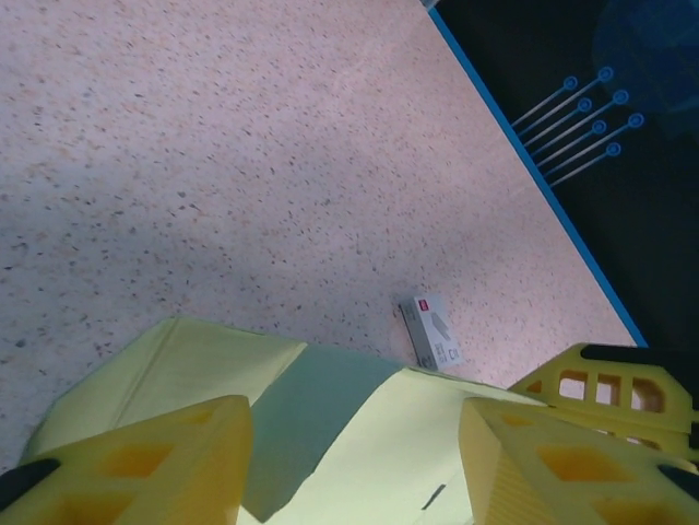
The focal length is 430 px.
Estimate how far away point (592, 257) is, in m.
0.635
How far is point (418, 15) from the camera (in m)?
0.597
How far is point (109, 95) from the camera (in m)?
0.245
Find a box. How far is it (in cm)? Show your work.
Position in the image: (426, 316)
Endpoints: (419, 296), (443, 367)
Apparent size = √((443 - 419)² + (367 - 296)²) = 75 px
Physical size ≈ 5.3 cm
Distance from the camera = focal length × physical size / apparent size = 430 × 5.3 / 75 = 30.4 cm
